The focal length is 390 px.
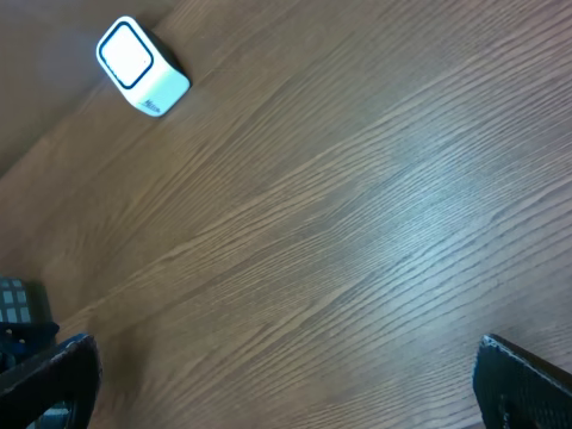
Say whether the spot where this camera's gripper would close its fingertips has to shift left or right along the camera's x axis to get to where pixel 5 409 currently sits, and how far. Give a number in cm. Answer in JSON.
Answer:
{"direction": "left", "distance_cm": 4.7}

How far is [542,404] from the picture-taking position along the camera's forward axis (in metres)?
0.071

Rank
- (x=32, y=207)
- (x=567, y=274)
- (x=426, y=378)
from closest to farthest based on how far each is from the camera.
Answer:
(x=567, y=274), (x=426, y=378), (x=32, y=207)

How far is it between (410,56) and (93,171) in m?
0.574

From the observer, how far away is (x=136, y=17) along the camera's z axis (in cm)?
64.5

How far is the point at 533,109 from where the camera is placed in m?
0.394

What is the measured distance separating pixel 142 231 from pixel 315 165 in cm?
32.2

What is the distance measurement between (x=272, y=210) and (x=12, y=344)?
0.342 meters

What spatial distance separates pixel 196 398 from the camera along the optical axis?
56.0cm

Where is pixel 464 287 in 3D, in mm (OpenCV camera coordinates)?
(189, 78, 410)

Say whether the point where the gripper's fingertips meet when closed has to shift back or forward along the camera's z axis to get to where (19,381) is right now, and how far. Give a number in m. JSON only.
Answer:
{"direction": "back", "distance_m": 0.027}

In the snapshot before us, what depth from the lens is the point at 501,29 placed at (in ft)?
1.362

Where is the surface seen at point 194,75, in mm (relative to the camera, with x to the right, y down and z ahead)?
(-146, -222, 616)

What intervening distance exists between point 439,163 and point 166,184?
0.412 metres

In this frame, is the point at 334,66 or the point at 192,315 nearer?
the point at 334,66

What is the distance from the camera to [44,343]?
45.4cm

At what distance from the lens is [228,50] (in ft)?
1.933

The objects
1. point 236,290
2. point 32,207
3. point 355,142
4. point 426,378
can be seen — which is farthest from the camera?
point 32,207

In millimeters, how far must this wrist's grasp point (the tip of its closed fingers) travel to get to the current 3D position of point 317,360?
413

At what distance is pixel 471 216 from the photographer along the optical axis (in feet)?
1.354

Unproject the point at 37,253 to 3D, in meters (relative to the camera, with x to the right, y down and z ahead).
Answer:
(-0.500, 0.078, 0.772)

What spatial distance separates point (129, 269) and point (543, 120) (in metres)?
0.613

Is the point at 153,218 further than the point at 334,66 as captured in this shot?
Yes

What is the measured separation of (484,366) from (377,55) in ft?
1.498

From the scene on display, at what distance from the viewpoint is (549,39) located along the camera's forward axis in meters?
0.393

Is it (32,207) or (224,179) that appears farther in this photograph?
(32,207)

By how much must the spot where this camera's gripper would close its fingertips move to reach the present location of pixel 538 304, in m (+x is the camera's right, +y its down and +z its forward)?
(0.248, 0.054, 0.283)
